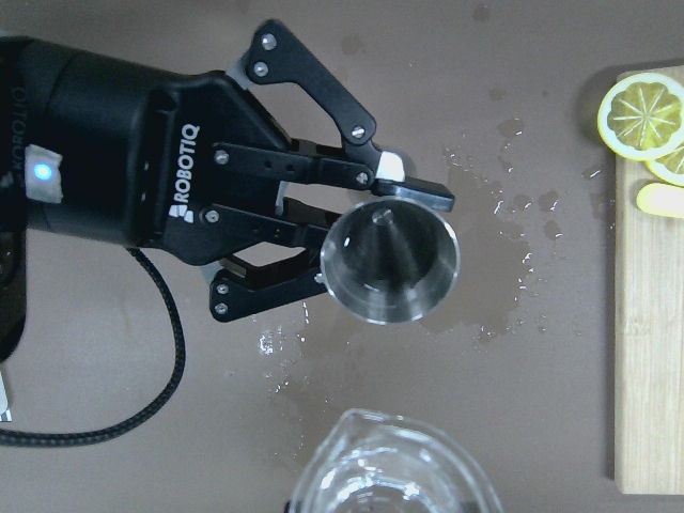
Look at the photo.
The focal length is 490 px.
closest to lens, the spot at 664,314 or the spot at 123,425 - the spot at 123,425
